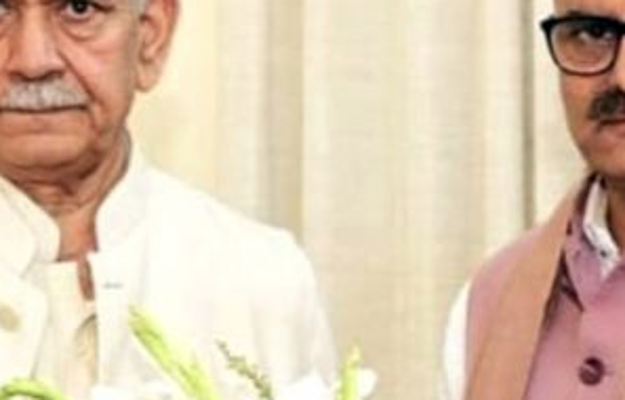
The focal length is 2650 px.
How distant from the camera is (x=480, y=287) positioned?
72.9 inches

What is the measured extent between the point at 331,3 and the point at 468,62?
0.35 feet

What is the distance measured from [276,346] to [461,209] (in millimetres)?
166

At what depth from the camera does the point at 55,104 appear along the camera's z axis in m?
1.89

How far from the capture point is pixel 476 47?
1.86 m

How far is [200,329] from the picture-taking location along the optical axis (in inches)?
74.8

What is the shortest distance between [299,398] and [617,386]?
0.72ft

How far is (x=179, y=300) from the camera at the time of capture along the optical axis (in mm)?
1905

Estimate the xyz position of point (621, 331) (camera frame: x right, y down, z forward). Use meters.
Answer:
(0.21, 0.09, 1.79)

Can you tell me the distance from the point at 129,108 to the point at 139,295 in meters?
0.13

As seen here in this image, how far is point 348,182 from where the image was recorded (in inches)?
74.1

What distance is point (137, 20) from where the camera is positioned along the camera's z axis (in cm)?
189

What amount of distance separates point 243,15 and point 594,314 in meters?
0.33

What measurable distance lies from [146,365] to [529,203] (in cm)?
30

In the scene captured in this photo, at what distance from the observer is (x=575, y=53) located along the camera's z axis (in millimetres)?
1808

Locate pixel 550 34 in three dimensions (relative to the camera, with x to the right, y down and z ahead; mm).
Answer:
(164, -114, 1822)

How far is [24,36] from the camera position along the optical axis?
1882 mm

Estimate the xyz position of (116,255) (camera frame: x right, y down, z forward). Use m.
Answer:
(-0.14, 0.04, 1.90)
